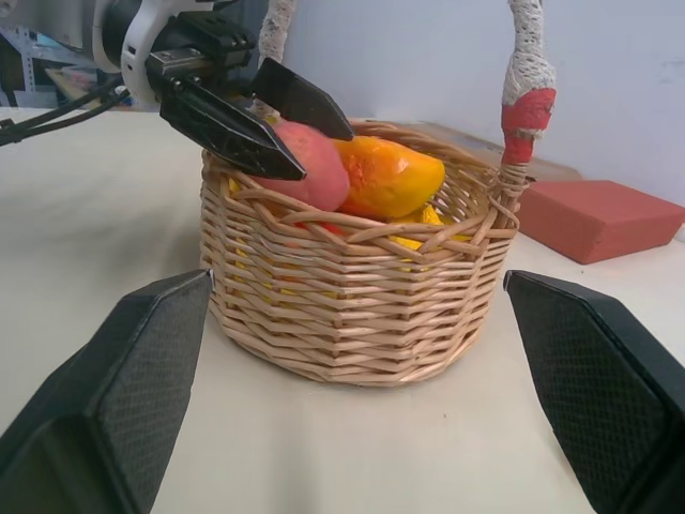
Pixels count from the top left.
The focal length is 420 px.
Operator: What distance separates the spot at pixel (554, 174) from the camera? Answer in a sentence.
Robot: It's 24.1 inches away.
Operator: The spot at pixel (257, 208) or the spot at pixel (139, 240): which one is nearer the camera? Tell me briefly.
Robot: The spot at pixel (257, 208), by the look of it.
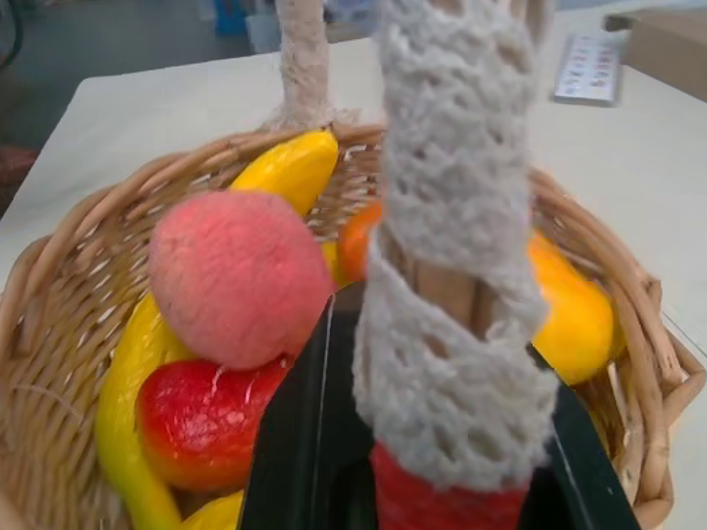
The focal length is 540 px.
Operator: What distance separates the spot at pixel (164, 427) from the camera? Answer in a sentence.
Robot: It's 6.8 inches away.
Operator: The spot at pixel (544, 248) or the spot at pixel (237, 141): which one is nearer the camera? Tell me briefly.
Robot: The spot at pixel (544, 248), by the look of it.
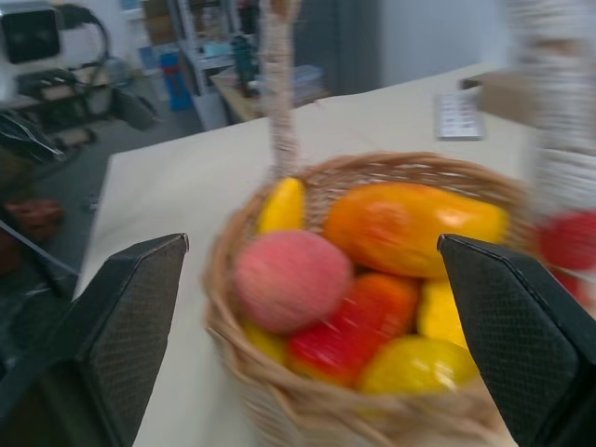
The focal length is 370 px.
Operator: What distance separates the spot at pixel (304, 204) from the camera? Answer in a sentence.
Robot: It's 10.3 inches away.
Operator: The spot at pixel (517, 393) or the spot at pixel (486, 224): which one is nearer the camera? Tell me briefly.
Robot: The spot at pixel (517, 393), by the look of it.
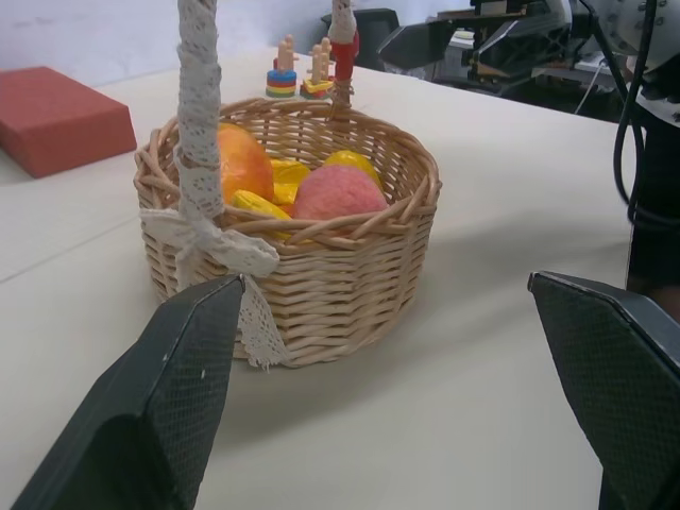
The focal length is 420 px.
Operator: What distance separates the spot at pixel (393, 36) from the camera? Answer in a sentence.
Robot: It's 10.9 inches away.
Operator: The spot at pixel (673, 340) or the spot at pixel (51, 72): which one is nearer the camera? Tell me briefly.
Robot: The spot at pixel (673, 340), by the look of it.
